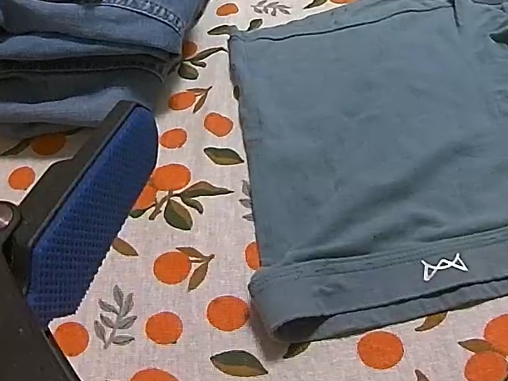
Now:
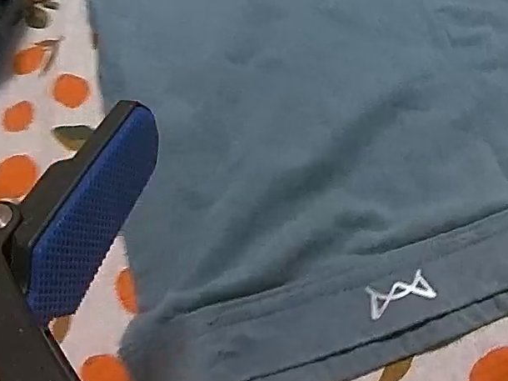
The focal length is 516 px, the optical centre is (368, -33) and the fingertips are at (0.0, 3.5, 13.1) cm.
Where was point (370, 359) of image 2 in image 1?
[418, 309]
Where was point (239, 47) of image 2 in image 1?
[348, 106]
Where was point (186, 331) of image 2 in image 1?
[300, 274]
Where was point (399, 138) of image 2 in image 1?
[456, 173]
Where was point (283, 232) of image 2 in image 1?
[370, 223]
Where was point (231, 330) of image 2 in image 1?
[330, 278]
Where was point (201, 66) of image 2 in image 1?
[320, 116]
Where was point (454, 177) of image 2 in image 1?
[491, 200]
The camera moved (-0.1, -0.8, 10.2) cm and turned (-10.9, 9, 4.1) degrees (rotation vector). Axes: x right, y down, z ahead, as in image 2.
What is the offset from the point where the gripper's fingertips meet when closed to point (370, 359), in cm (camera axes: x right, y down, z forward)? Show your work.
In image 1: (418, 309)
Lens distortion: too large to triangulate
Depth by eye ≈ 13.1 cm
Right of the camera ≈ 0.1 cm
Down from the camera ≈ 12.6 cm
From the fingertips = (right, down, depth) − fingertips = (0.1, 12.6, 13.1) − (0.0, 3.5, 13.1) = (0.1, 9.1, 0.0) cm
Between the fingers? no
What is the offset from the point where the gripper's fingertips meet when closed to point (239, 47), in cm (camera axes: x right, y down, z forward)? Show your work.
In image 1: (348, 106)
Lens distortion: small
Corrected for the turn = (348, 106) rotated by (10.9, -9, -4.1) degrees = (274, 10)
Parallax in y = 10 − 47 = -37 px
Pixels from centre = 10 − (-33) = 43 px
Depth = (focal length × move down − pixels from centre × move ahead) ÷ parallax = (516 × (-0.8) − 43 × 10.2) ÷ (-37) = (-412.8 − 438.6) ÷ (-37) = -851.4 ÷ (-37) = 23.0 cm
Right of the camera ≈ -5.9 cm
Down from the camera ≈ 3.7 cm
From the fingertips = (right, down, depth) − fingertips = (-5.9, 3.7, 23.0) − (0.0, 3.5, 13.1) = (-5.9, 0.2, 9.9) cm
Between the fingers? no
